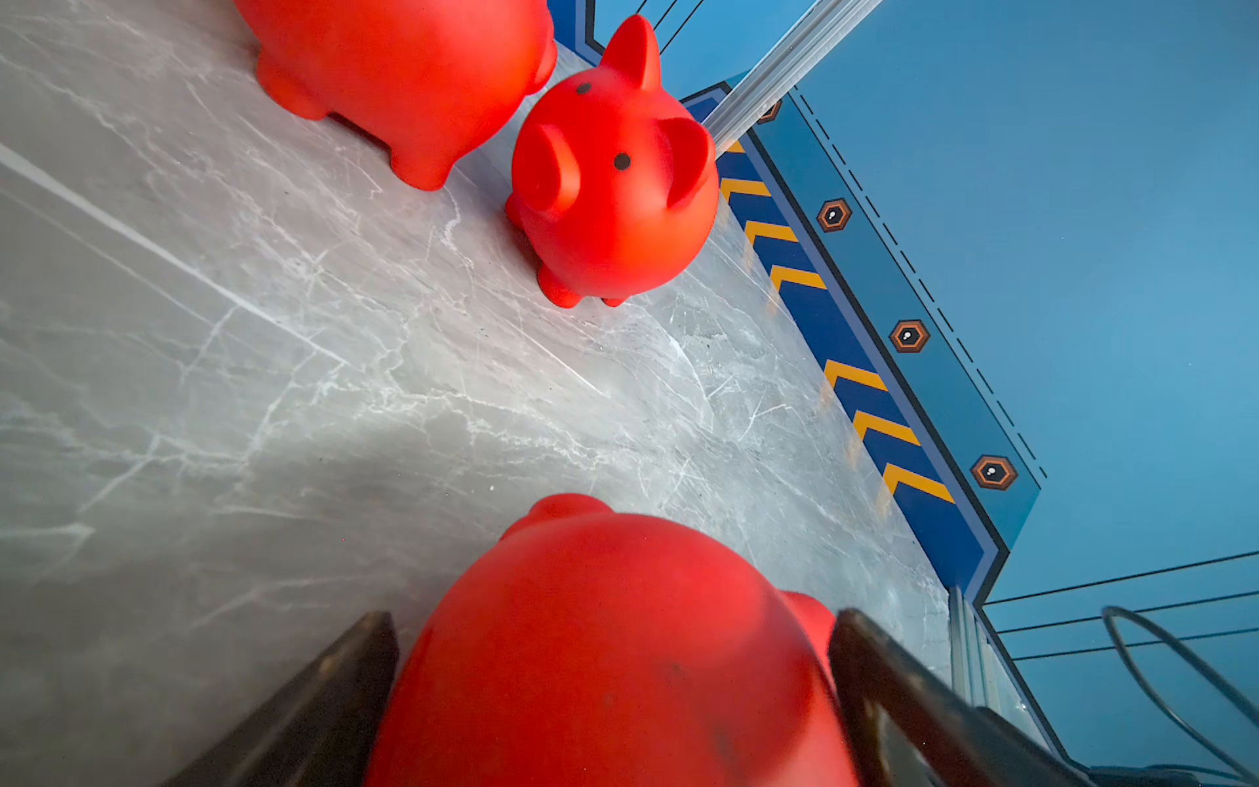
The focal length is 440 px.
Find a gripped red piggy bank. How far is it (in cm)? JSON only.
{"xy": [614, 162], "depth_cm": 18.1}
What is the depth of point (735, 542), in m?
0.254
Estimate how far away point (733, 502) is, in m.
0.271
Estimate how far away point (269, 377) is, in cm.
12.1
